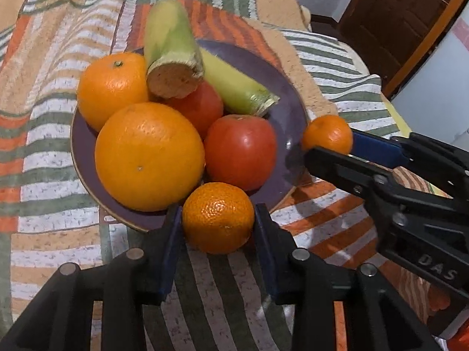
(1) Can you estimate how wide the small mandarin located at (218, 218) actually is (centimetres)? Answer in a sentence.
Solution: Edge to edge, the small mandarin located at (218, 218) spans 3.5 cm.
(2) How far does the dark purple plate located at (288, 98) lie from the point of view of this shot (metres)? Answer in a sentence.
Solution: The dark purple plate located at (288, 98) appears at a camera distance of 0.196 m.
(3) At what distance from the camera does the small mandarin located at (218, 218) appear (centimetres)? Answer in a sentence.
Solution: Measured from the camera, the small mandarin located at (218, 218) is 10.2 cm away.
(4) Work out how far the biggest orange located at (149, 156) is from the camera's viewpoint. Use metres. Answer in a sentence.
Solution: Seen from the camera, the biggest orange located at (149, 156) lies at a depth of 0.111 m.
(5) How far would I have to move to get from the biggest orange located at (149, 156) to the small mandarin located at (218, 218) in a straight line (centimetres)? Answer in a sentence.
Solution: Between the biggest orange located at (149, 156) and the small mandarin located at (218, 218), the distance is 4.5 cm.
